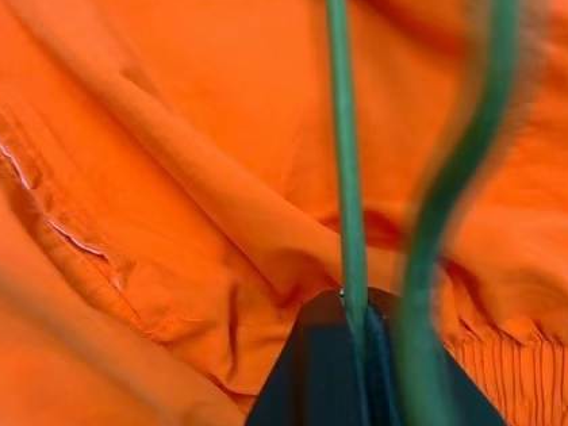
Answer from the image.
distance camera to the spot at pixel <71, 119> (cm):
13.1
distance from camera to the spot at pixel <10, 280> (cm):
10.9
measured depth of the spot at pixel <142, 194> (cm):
12.6
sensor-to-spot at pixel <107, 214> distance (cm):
12.3
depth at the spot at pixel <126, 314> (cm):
11.5
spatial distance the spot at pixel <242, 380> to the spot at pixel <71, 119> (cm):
7.5
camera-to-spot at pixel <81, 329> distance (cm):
10.8
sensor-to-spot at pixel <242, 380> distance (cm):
11.2
